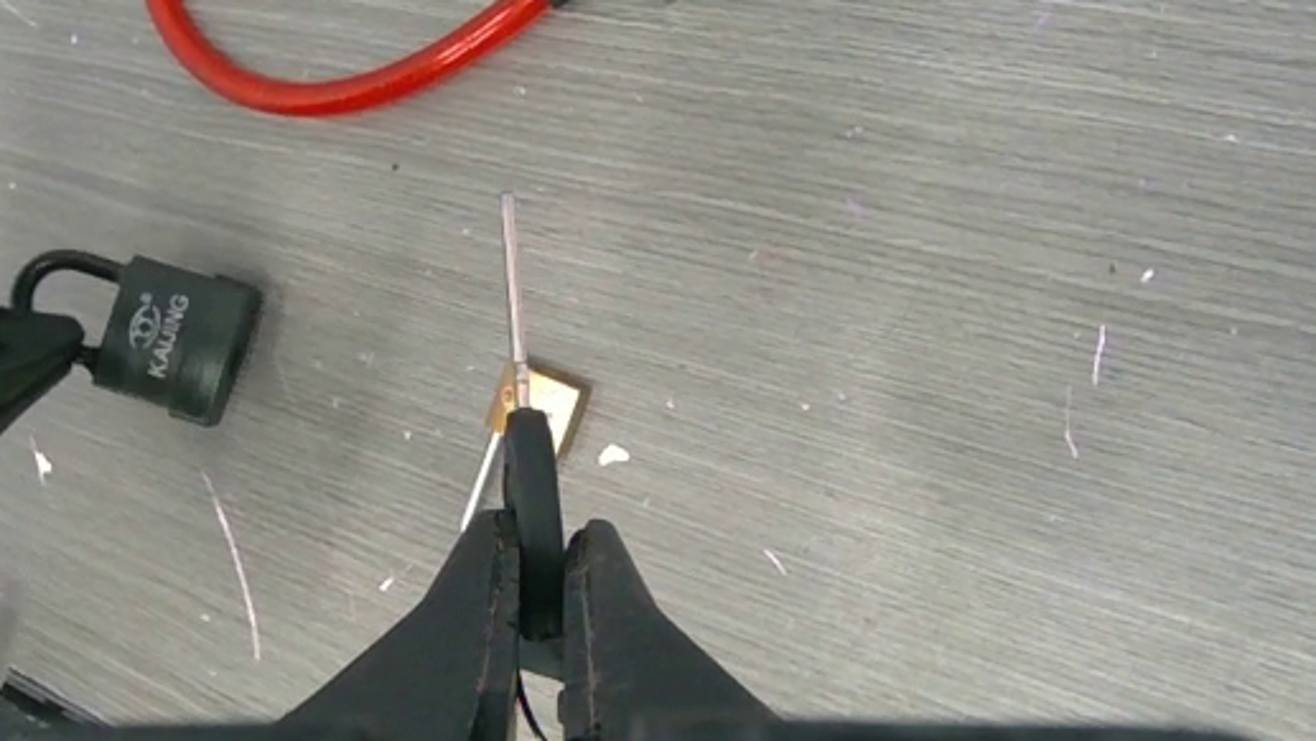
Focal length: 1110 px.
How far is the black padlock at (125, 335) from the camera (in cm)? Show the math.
True size ~ 5.3 cm
Edges: (110, 390), (148, 258)
Size in the image = sqrt((148 - 110)**2 + (390 - 258)**2) = 137 px
Distance = focal length * true size / size in the image = 1110 * 5.3 / 137 = 42.9 cm
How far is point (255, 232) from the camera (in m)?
0.439
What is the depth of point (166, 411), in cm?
46.4
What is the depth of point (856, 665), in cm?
34.5
